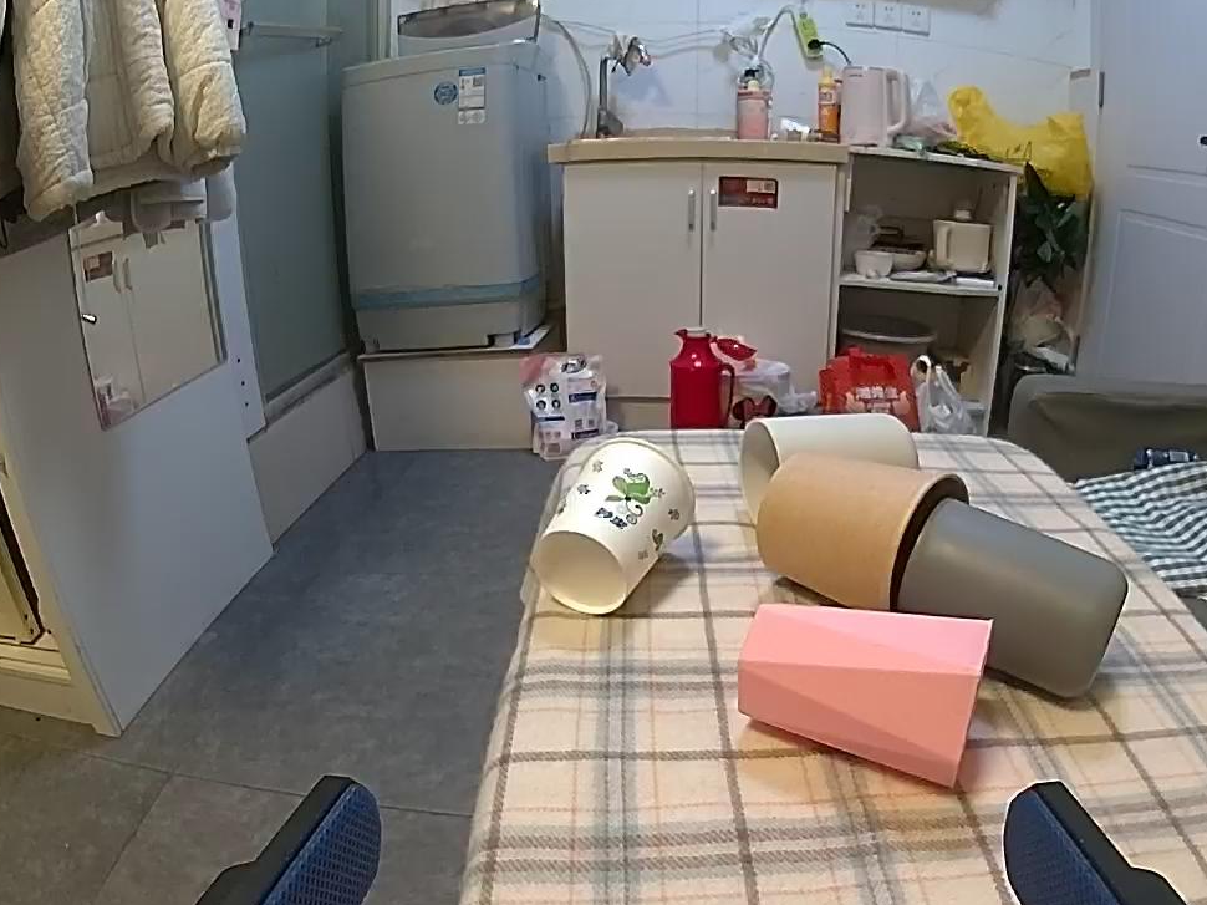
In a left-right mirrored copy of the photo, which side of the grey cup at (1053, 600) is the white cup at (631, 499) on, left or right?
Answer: right
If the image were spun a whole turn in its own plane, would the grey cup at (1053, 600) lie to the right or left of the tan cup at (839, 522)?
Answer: right
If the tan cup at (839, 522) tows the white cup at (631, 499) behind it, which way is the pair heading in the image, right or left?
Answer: right
